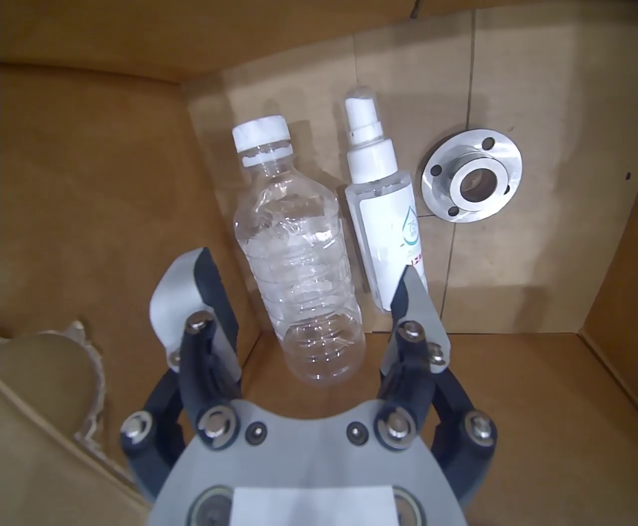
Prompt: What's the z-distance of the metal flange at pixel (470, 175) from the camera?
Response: 14 cm

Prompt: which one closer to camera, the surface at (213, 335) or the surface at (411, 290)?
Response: the surface at (213, 335)

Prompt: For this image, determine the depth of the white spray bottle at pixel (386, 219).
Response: 14 cm

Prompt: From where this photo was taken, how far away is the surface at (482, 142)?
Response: 13 cm

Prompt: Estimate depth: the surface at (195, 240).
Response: 17 cm

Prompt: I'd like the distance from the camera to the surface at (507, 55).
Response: 12 cm

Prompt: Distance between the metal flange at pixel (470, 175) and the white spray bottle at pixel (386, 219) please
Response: 6 cm

